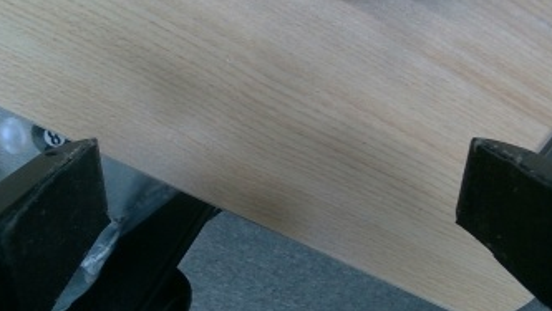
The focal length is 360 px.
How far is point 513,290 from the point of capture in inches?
6.03

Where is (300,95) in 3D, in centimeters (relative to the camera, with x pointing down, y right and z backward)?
(-2.1, 0.8, -12.4)

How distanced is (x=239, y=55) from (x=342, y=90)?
37 millimetres

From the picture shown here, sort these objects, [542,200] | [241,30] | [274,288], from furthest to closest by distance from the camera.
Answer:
[274,288]
[241,30]
[542,200]

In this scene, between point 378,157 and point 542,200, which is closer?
point 542,200

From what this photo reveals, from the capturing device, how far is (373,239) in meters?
0.14

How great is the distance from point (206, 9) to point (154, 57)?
0.02 meters

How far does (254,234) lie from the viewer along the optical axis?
0.81 m

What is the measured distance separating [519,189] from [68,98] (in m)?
0.13

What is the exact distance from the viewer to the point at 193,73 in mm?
120

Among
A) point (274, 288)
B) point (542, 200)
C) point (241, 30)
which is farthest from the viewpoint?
point (274, 288)

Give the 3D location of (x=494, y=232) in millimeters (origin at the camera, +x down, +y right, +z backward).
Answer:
(17, 49, -83)

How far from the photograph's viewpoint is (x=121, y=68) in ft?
0.39

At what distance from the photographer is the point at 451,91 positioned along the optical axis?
0.13 m

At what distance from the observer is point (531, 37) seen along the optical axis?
0.402ft

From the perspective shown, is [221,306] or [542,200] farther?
[221,306]

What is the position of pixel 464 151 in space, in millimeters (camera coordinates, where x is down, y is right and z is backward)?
(-2, 69, -134)

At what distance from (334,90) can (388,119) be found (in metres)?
0.02

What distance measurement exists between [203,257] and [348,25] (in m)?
0.78

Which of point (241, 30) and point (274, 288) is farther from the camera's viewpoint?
point (274, 288)

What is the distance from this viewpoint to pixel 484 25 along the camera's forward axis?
0.395ft

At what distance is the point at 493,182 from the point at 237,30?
0.277 ft

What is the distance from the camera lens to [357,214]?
13.9 centimetres
